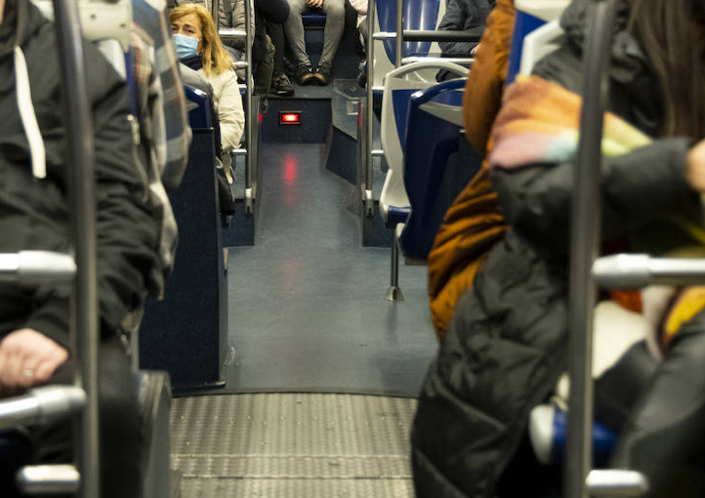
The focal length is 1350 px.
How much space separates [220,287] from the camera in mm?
4485

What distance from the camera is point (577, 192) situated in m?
1.58

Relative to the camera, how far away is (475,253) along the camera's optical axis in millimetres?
2628

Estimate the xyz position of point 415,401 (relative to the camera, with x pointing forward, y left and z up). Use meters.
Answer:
(4.51, -0.21, -0.51)

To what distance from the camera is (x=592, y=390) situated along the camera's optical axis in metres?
1.64

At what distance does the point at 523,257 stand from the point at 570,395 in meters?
0.46

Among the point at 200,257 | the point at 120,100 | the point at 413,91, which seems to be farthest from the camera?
the point at 413,91

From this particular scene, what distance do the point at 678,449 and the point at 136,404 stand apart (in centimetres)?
81

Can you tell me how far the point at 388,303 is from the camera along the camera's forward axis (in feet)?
19.3

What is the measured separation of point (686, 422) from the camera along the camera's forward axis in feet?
5.41

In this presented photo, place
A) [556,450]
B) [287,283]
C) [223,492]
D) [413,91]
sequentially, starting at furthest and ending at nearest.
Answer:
[287,283] > [413,91] > [223,492] > [556,450]

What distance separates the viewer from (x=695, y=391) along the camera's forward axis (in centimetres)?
165

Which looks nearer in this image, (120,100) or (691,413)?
(691,413)

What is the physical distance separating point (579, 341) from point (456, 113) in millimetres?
2601

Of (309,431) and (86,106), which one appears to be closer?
(86,106)

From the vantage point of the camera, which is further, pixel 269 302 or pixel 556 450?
pixel 269 302

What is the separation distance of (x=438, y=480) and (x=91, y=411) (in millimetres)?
687

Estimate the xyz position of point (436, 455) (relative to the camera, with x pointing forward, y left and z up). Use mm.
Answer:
(2100, -130, -318)

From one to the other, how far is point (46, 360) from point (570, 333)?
70cm

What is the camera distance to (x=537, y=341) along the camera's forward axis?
77.8 inches

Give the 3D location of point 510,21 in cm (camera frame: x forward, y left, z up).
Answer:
(270, -31, 45)

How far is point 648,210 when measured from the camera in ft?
5.80

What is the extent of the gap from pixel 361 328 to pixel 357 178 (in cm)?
236
